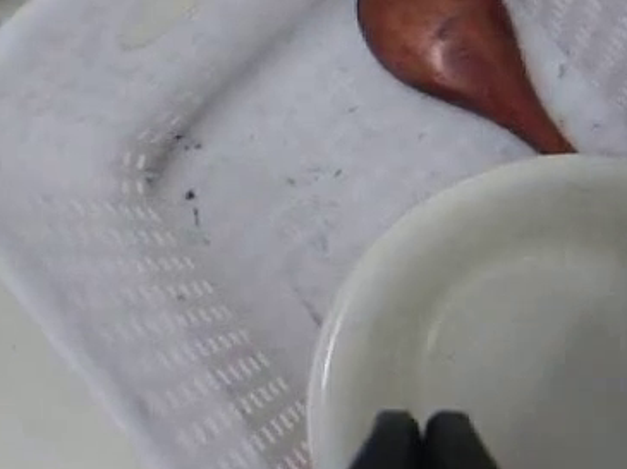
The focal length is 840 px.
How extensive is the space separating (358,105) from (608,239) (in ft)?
0.292

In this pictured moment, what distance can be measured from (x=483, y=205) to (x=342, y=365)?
5.6 centimetres

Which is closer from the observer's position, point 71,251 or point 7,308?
point 71,251

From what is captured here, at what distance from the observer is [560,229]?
227 mm

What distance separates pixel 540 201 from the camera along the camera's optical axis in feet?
0.719

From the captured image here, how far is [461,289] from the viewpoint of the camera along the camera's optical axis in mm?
243

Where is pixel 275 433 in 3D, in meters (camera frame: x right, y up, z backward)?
(-0.011, -0.056, -0.238)

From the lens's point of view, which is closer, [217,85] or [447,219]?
[447,219]

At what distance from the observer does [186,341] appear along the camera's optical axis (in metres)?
0.236

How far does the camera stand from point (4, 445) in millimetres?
291

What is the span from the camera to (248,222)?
274 mm

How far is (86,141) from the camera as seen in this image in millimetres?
249

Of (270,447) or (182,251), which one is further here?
(182,251)

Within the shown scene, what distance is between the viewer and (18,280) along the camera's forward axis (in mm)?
191

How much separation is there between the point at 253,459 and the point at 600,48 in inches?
5.54

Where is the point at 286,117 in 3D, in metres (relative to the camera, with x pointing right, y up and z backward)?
(-0.008, 0.037, -0.272)

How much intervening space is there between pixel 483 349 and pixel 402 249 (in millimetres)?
45

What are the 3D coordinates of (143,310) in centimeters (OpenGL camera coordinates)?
(-4.4, -2.0, -22.7)

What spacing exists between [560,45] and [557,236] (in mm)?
62

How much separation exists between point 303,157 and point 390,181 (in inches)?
1.15

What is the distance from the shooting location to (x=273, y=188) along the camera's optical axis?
272 millimetres
